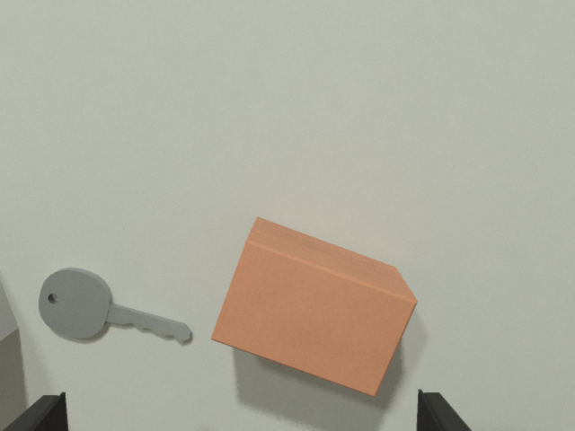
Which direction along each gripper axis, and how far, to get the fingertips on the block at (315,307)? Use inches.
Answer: Right: 0.8 inches; up: 0.8 inches; forward: 1.1 inches.
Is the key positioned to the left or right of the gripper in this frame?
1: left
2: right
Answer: 1
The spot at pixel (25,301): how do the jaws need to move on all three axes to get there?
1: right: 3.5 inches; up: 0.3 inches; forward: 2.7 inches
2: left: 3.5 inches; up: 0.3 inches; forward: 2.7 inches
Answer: 2
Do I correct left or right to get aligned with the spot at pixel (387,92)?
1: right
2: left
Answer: 1
